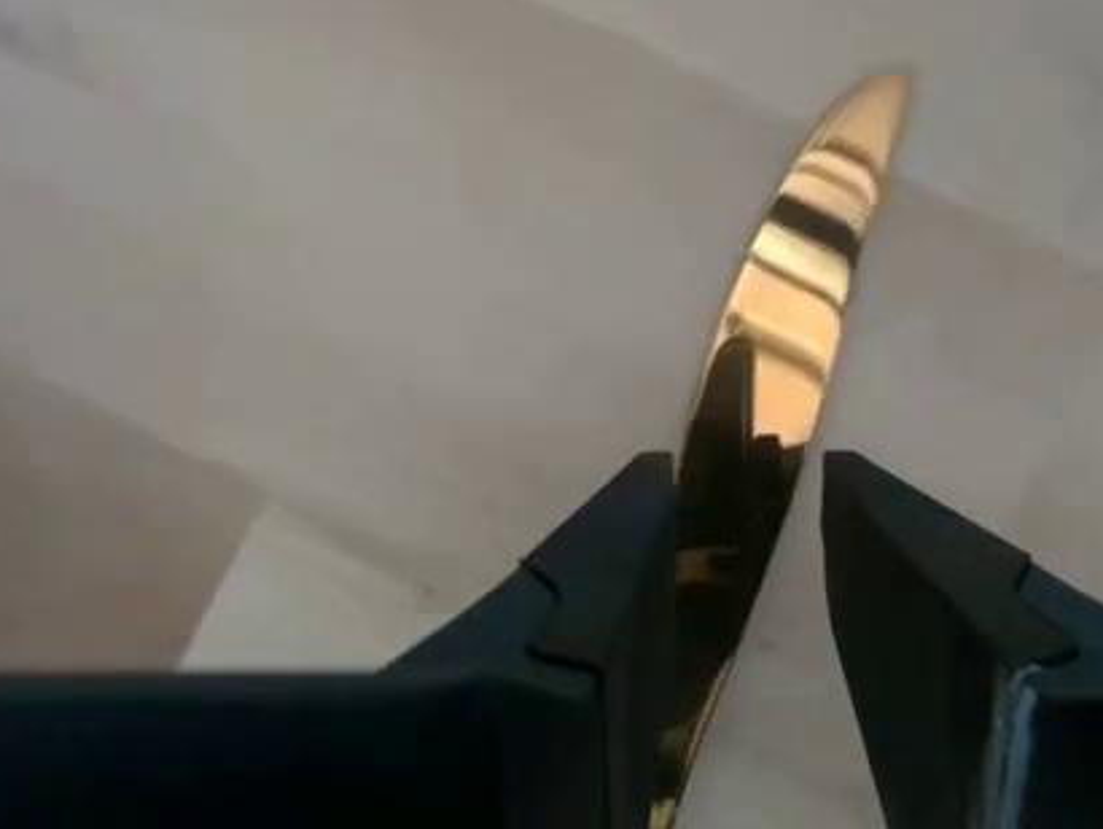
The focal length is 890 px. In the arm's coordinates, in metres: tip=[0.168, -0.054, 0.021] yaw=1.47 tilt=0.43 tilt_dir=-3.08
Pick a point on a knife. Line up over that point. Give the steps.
Knife: at (786, 321)
Spot straight below the gripper: (756, 473)
Offset right in the picture ≈ 0.006 m
Offset up in the picture ≈ 0.025 m
Picture right, in the arm's axes = (cos(yaw), sin(yaw)) = (cos(1.47), sin(1.47)) = (0.101, 0.995)
Picture up, in the arm's axes = (-sin(yaw), cos(yaw)) = (-0.995, 0.101)
Move = offset right · picture right + offset up · picture up = 0.006 · (0.101, 0.995) + 0.025 · (-0.995, 0.101) = (-0.024, 0.008) m
New position = tip + move = (0.168, -0.054) + (-0.024, 0.008) = (0.144, -0.046) m
Distance to move = √((-0.024)² + 0.008²) = 0.025 m
Already lined up (within 0.02 m)? 0.025 ≥ 0.02, so no
